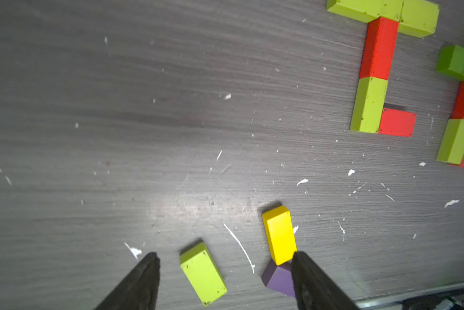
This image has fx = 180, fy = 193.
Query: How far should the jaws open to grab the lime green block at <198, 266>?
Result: approximately 3.2 centimeters
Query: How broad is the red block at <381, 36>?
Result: approximately 3.3 centimeters
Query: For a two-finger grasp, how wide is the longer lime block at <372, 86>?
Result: approximately 3.1 centimeters
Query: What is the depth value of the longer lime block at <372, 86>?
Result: approximately 21.4 centimeters
